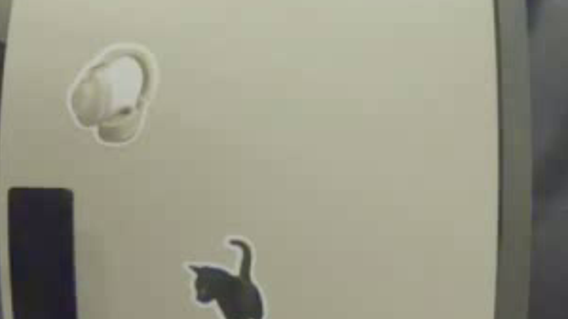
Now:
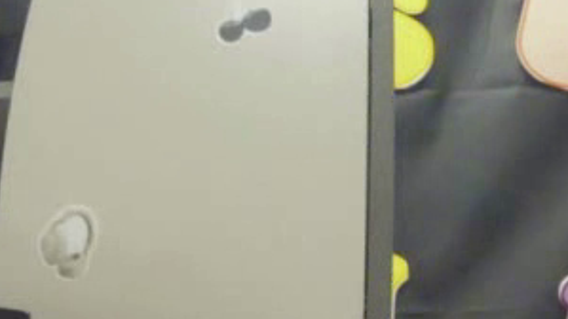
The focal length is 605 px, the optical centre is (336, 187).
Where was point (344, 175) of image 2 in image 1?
[470, 26]
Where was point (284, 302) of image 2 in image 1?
[407, 170]
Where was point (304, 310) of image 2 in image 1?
[431, 178]
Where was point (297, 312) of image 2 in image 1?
[423, 180]
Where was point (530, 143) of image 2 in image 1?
out of view
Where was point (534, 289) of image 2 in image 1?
out of view
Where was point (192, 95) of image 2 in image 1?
out of view
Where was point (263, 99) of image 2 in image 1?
out of view
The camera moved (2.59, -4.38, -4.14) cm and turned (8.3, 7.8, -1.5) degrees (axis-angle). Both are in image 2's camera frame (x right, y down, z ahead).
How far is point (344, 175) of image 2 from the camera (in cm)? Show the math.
Same point in image 1: (470, 26)
Lens distortion: too large to triangulate
Depth ≈ 38.0 cm
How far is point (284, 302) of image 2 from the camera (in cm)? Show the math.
Same point in image 1: (407, 170)
Lens distortion: too large to triangulate
Depth ≈ 36.6 cm
